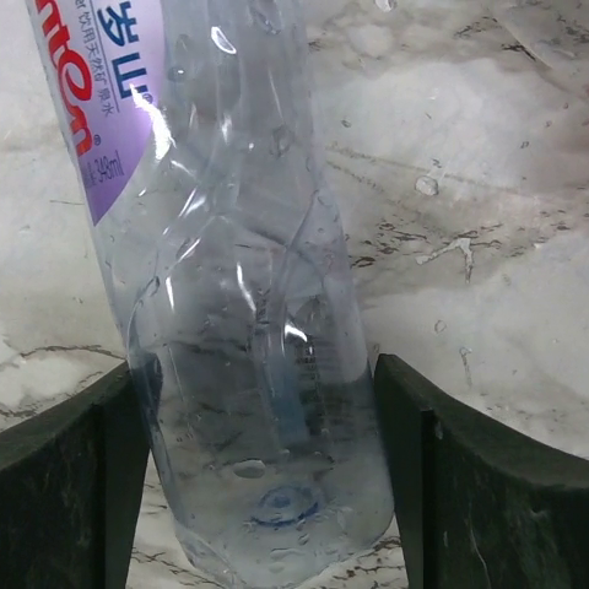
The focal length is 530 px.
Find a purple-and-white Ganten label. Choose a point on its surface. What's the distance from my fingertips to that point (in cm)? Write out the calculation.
Where the fingertips would meet: at (265, 363), depth ~ 14.9 cm
Purple-and-white Ganten label: at (103, 33), depth ~ 9.6 cm
Forward = object depth - fingertip depth = 9.6 - 14.9 = -5.3 cm
Right of the fingertips ~ -2.7 cm
Down from the fingertips ~ -6.6 cm
Total distance = sqrt(forward**2 + right**2 + down**2) = sqrt((-5.3)**2 + (-2.7)**2 + (-6.6)**2) = 8.9 cm
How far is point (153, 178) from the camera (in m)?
0.10
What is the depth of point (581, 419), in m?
0.15
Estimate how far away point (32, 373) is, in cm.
16.5
